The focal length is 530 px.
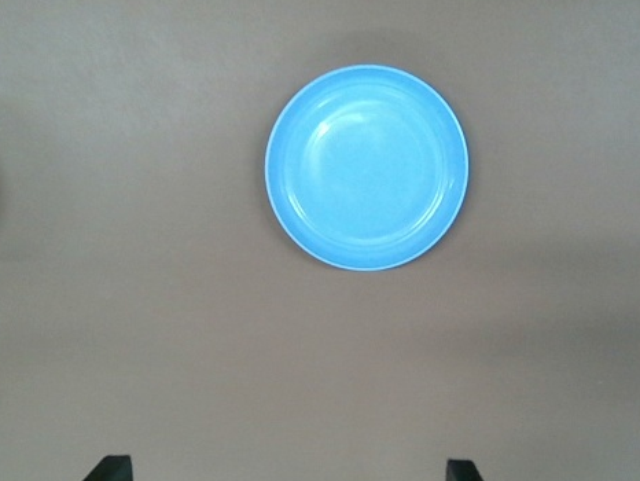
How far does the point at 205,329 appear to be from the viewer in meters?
0.60

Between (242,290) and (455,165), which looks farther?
(242,290)

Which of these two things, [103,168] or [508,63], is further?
[103,168]

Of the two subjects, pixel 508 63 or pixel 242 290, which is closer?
pixel 508 63

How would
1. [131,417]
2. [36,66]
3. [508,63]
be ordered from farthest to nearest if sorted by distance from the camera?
1. [131,417]
2. [36,66]
3. [508,63]

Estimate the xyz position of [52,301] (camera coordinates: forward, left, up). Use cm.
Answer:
(60.7, 30.5, -7.0)

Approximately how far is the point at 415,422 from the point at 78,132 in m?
0.49

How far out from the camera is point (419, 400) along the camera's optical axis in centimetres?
59.0

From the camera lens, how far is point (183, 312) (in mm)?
596

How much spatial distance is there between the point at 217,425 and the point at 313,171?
318 millimetres

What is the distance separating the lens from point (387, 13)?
1.717 feet

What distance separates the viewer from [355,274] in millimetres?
571

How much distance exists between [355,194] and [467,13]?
202 millimetres

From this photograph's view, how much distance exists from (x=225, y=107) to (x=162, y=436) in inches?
15.28

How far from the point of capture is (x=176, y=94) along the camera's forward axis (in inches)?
21.81

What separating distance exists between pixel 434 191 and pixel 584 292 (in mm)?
195

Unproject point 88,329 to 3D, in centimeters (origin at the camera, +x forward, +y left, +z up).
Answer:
(60.9, 26.6, -10.2)

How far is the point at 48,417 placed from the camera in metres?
0.63

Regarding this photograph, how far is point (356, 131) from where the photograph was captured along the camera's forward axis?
0.53 meters

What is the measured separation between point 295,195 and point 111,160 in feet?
0.66

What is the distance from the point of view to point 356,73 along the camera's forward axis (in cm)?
51.9

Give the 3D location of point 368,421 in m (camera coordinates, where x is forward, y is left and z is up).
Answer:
(0.599, -0.056, -0.208)

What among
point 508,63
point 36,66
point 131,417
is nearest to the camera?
point 508,63
